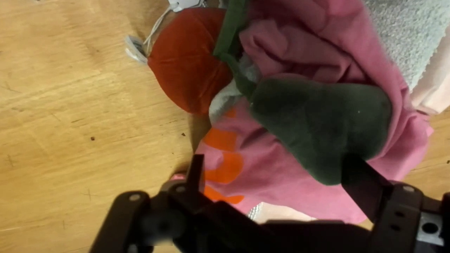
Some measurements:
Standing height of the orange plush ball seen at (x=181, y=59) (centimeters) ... 6
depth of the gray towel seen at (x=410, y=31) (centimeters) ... 16
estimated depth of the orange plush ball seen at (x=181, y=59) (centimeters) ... 18
